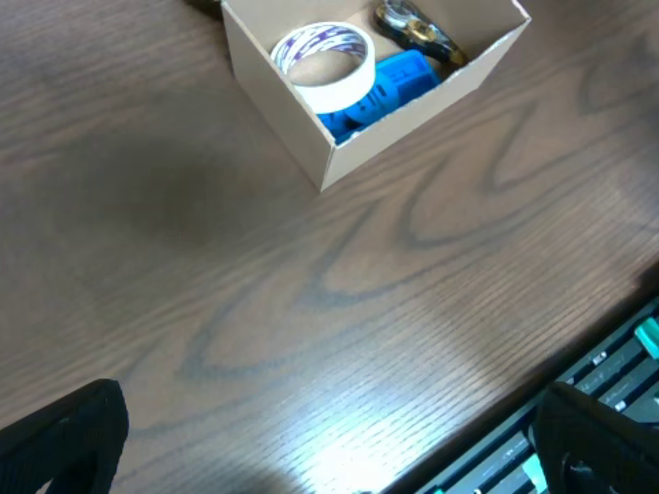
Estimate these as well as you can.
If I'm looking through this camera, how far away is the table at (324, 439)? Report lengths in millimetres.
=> 353mm
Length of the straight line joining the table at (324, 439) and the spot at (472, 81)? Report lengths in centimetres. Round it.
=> 33cm
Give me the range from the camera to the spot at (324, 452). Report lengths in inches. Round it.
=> 14in
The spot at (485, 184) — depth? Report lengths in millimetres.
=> 413mm
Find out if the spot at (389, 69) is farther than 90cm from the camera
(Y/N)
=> N
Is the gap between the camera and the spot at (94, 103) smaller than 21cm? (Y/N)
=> N
